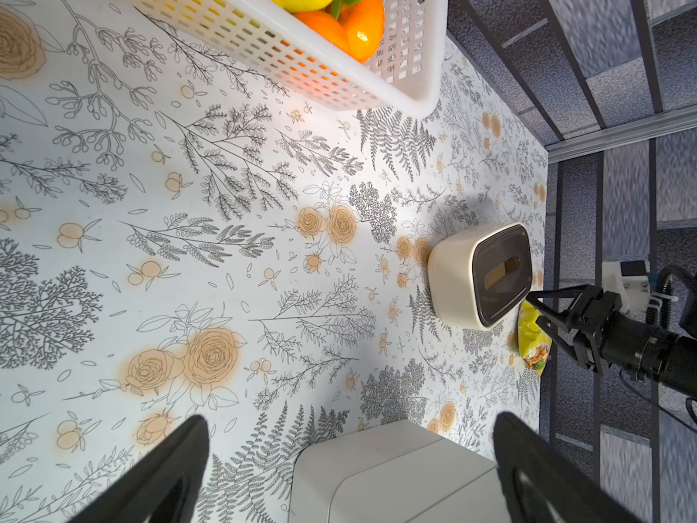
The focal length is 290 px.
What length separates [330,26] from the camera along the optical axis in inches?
9.06

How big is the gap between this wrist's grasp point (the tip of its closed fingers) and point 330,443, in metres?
0.236

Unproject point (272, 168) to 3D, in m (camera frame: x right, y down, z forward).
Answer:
(-0.070, -0.080, 0.269)

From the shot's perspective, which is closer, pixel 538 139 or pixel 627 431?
pixel 627 431

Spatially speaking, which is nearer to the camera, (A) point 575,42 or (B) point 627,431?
(A) point 575,42

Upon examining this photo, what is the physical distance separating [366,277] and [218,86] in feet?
0.734

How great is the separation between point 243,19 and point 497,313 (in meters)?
0.407

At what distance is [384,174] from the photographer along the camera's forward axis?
0.363 m

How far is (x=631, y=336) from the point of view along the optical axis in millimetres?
345

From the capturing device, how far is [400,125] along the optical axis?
1.259 feet

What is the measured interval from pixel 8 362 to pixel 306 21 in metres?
0.282

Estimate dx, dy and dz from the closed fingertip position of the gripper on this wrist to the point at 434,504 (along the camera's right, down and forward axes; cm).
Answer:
(6.5, 12.1, 12.6)

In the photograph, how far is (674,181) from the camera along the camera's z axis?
63.1 cm

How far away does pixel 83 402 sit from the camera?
18.5cm

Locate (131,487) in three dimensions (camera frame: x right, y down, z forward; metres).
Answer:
(-0.050, 0.049, 0.068)

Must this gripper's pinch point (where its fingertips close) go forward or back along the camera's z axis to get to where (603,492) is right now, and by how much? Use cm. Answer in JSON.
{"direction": "back", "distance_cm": 3.1}

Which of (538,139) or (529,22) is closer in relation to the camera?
(529,22)

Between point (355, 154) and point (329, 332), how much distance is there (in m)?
0.187

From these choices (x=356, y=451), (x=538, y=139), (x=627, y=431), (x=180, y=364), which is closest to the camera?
(x=180, y=364)

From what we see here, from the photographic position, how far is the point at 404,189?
389 mm

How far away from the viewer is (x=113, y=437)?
19.4 cm

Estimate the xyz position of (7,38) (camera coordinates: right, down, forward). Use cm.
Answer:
(-19.5, -11.9, 16.6)

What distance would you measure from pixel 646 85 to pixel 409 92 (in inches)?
25.48

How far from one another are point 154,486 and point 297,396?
0.724 feet

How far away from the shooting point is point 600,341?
358mm

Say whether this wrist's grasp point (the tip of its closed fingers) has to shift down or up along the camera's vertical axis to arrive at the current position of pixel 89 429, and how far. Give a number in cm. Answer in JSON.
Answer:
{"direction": "down", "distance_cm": 5.0}

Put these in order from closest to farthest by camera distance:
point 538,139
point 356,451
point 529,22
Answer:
point 356,451 → point 529,22 → point 538,139
